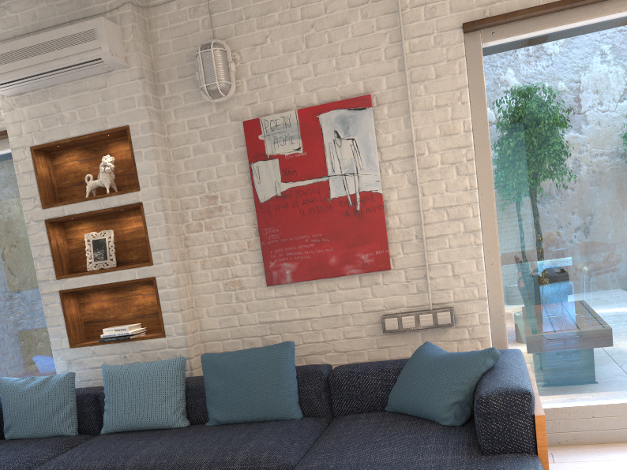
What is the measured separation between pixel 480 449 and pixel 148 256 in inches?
97.6

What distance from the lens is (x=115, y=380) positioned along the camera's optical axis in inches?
149

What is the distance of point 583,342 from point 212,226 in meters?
2.24

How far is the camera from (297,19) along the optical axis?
13.5ft

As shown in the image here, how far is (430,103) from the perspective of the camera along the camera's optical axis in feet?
12.9

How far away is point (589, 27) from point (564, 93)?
12.8 inches

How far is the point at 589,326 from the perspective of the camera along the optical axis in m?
3.83

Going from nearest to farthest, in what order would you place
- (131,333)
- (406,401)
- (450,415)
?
(450,415), (406,401), (131,333)

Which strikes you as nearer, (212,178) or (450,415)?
(450,415)

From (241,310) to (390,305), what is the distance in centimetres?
91

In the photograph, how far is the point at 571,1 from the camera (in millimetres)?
3743

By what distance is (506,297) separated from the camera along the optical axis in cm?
394

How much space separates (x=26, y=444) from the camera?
12.3 feet

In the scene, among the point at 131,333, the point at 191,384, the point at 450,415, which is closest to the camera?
the point at 450,415

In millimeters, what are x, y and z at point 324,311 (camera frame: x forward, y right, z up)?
(4084, 69, -450)

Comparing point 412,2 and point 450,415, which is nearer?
point 450,415

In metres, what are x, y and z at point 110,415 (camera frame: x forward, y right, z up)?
(3.73, -1.14, -1.00)

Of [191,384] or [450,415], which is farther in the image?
[191,384]

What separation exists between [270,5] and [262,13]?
0.06 meters

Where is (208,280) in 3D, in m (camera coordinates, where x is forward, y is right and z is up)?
(4.26, -0.64, -0.27)

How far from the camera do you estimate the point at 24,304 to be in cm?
469

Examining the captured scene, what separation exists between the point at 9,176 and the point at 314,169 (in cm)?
212

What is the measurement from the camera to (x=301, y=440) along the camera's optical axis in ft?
10.4
